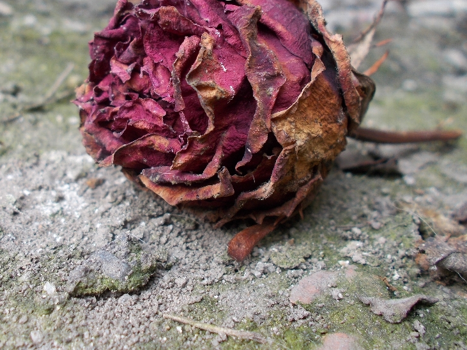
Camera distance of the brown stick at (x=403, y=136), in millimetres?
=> 124mm
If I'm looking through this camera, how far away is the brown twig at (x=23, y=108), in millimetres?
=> 133mm
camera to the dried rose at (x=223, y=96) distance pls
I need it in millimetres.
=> 91mm
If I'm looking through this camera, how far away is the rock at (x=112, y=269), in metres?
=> 0.097m
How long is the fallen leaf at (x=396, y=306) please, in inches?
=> 0.4in
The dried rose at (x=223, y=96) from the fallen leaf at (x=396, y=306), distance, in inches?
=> 1.5in
